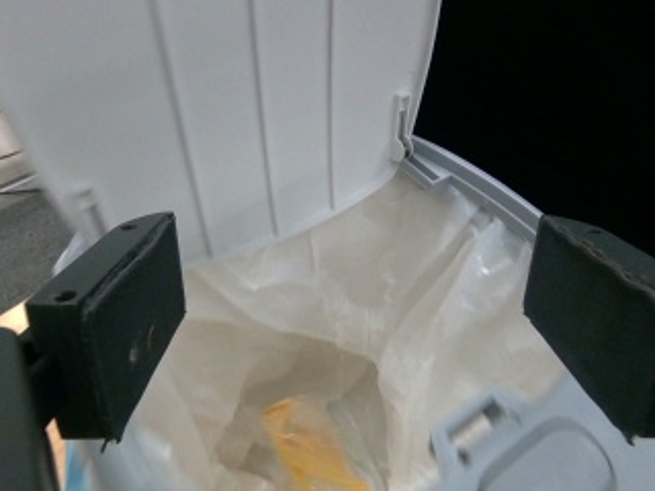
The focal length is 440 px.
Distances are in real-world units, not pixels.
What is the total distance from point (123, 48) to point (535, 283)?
134 mm

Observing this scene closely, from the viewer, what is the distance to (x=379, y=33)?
0.592 ft

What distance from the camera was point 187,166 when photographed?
6.62 inches

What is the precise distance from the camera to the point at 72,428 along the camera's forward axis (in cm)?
7.3

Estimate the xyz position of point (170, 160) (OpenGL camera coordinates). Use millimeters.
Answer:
(-58, 31, -163)

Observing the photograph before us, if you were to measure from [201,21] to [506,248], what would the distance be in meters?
0.155

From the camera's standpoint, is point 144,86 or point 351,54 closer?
point 144,86

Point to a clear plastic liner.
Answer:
(344, 307)

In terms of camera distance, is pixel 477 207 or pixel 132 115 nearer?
pixel 132 115

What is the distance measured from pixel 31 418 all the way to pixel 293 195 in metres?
0.159

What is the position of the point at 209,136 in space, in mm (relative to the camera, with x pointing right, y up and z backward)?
(-44, 41, -167)

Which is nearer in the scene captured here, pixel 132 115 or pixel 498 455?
pixel 498 455

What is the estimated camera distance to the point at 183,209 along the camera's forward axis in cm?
17.7

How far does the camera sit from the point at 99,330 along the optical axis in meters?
0.069

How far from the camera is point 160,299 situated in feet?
0.297

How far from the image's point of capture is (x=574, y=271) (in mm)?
87

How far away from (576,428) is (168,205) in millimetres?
156

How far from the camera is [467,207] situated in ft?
0.706
